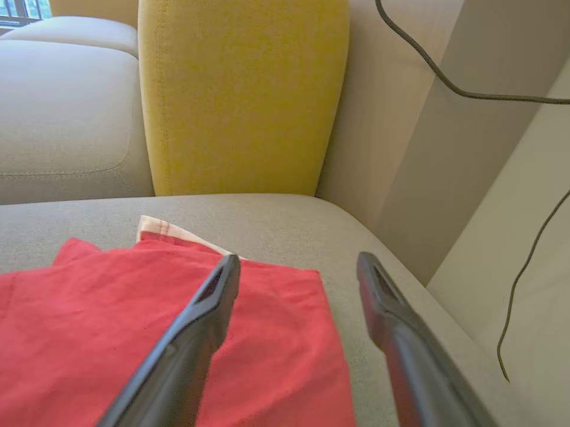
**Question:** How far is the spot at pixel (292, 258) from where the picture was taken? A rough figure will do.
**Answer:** About 33 cm

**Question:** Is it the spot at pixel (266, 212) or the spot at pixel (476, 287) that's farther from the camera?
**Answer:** The spot at pixel (476, 287)

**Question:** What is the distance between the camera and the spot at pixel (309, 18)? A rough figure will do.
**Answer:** About 42 cm

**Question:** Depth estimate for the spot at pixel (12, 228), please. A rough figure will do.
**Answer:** About 29 cm

